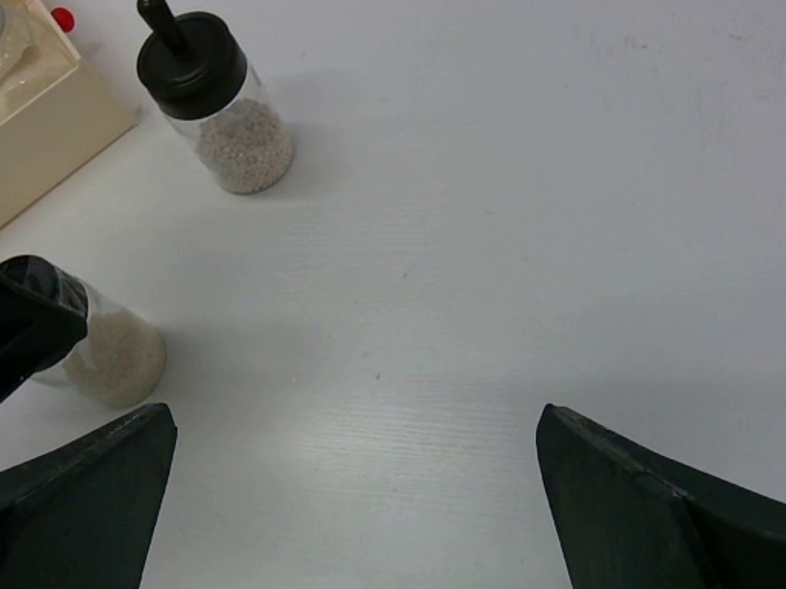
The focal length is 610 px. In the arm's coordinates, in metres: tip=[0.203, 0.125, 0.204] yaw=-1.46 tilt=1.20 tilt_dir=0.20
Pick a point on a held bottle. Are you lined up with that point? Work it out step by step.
Held bottle: pixel (102, 350)
Going straight down, the gripper lands at: (443, 488)
Gap right in the picture: about -0.184 m
Gap up in the picture: about 0.076 m
Picture right, in the arm's axes = (cos(yaw), sin(yaw)) = (cos(-1.46), sin(-1.46)) = (0.111, -0.994)
Picture up, in the arm's axes = (-sin(yaw), cos(yaw)) = (0.994, 0.111)
Move = gap right * picture right + gap up * picture up = -0.184 * (0.111, -0.994) + 0.076 * (0.994, 0.111) = (0.055, 0.191) m
Target = tip + move = (0.203, 0.125) + (0.055, 0.191) = (0.258, 0.316) m
Length of the move = sqrt(0.055^2 + 0.191^2) = 0.199 m
Lined up (within 0.02 m)? 0.199 >= 0.02, so no
